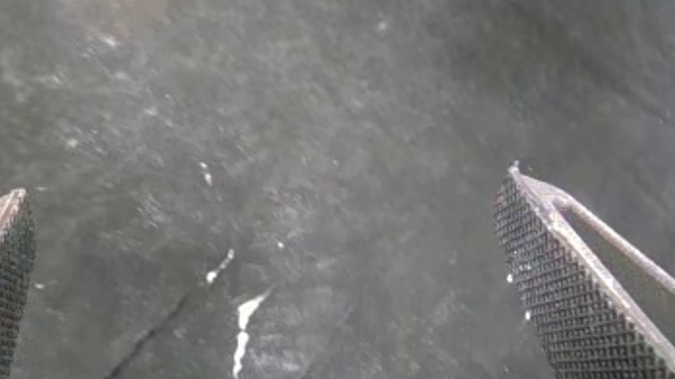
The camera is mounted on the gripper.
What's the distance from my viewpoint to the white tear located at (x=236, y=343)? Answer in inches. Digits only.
9.1
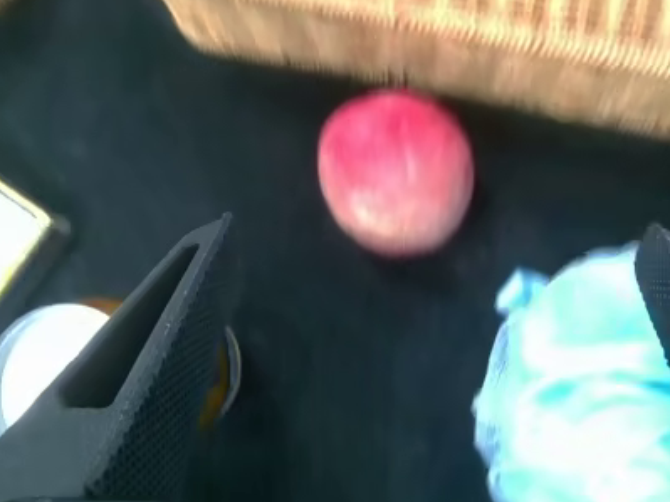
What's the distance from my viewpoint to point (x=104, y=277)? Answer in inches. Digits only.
11.7
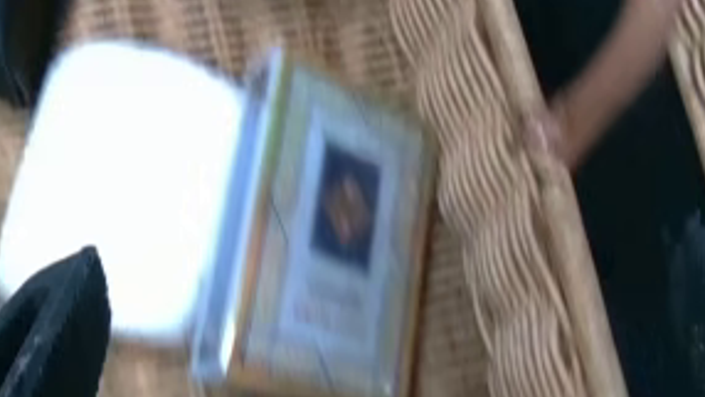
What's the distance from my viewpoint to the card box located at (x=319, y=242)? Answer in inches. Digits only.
9.0
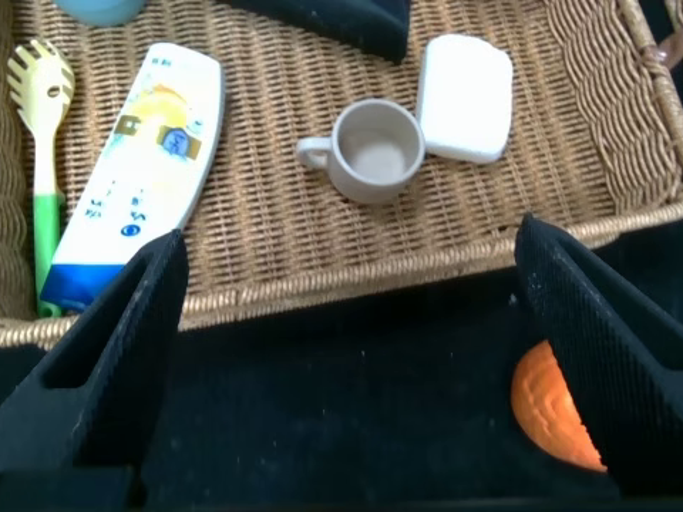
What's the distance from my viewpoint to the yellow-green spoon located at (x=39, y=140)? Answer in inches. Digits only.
10.6
